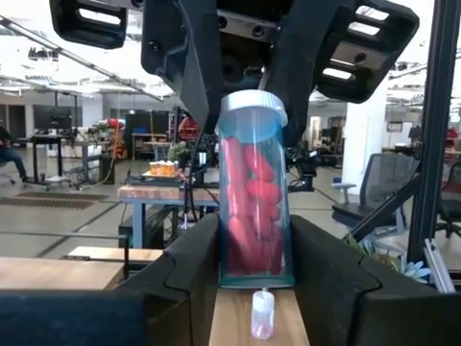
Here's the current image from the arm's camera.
Operator: How far must the end effector move forward until its tips are level with the pale pink-purple bottle at (262,319) in metres? Just the number.
Robot: 0.266
Operator: For alignment with the pale pink-purple bottle at (262,319), how should the TCP move across and up or down in its own frame in metres?
Robot: right 0.038, then down 0.305
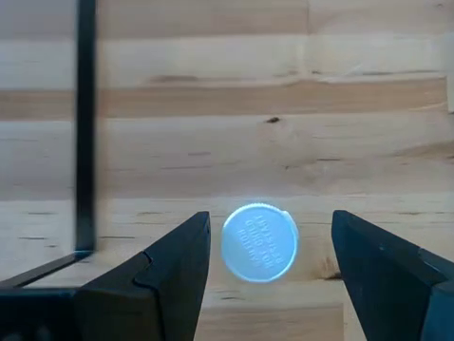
Operator: For alignment with the white-capped bottle, how should the TCP move across and up or down in its own frame in metres?
Robot: left 0.006, then down 0.003
